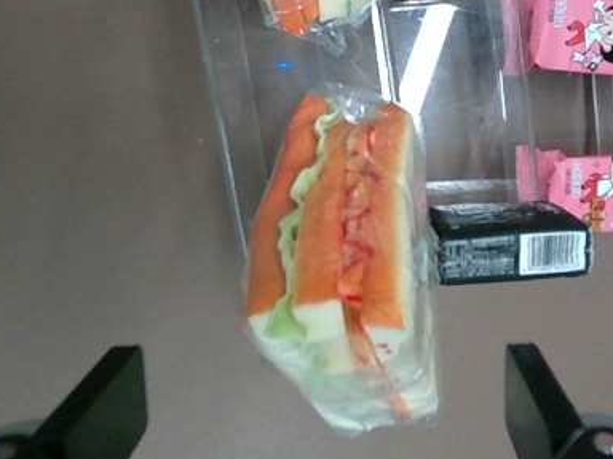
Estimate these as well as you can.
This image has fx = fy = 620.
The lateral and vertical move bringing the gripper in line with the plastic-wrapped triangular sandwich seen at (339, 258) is 0.001 metres to the right and 0.017 metres up.
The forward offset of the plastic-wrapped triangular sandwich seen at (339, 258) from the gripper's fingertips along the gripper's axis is 0.020 metres.
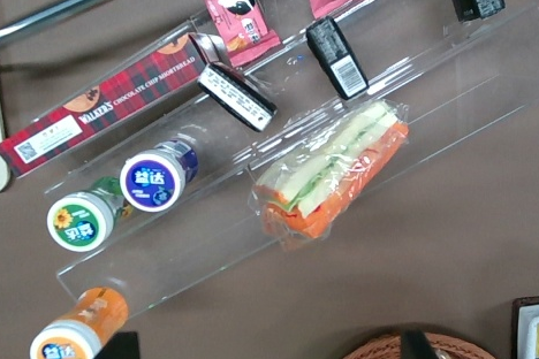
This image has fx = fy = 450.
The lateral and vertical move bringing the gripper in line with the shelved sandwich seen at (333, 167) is 0.032 metres to the right and 0.041 metres up.
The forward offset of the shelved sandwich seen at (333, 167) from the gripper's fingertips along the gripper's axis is 0.189 metres.
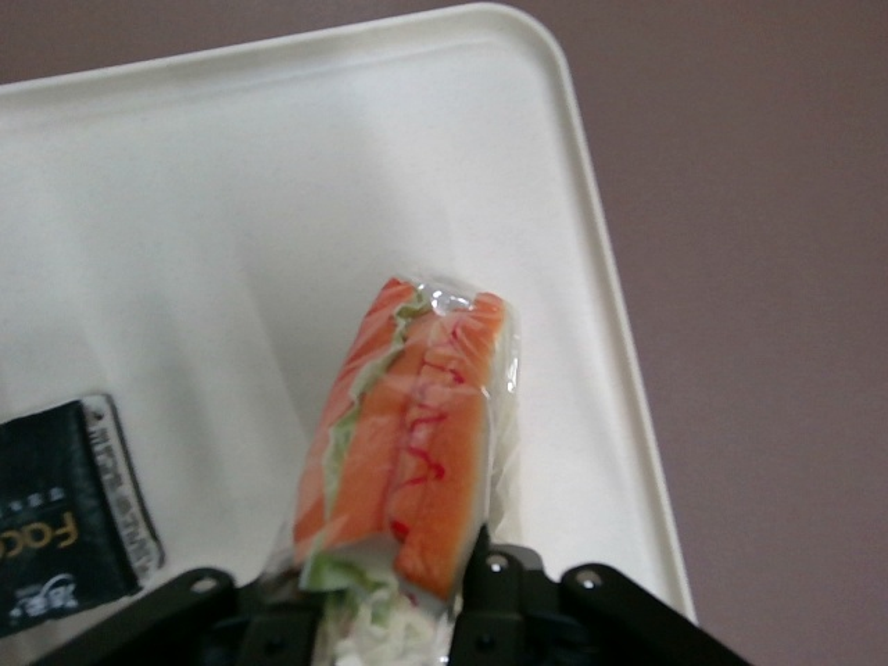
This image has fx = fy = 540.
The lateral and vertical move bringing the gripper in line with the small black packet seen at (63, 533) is 0.125 metres to the left and 0.020 metres down.
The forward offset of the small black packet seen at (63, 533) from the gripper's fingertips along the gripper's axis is 0.026 metres.
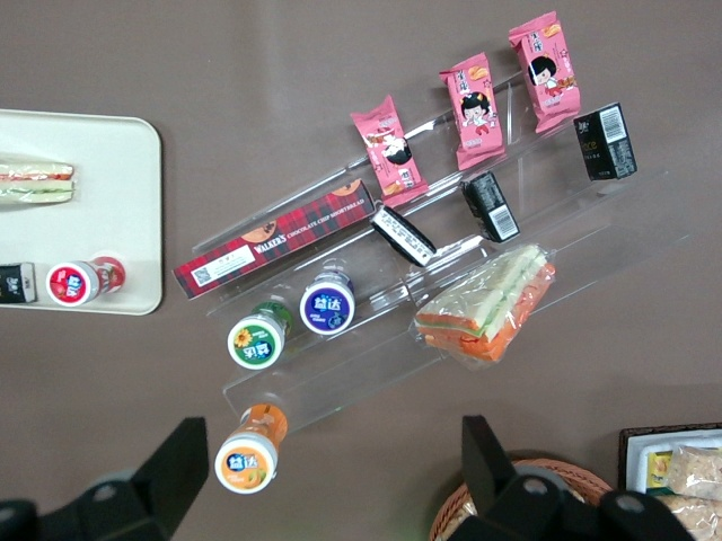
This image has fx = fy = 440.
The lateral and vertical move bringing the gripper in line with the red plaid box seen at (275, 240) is 0.093 metres to the left and 0.045 metres up.
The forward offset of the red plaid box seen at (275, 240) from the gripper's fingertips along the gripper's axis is 0.337 metres.
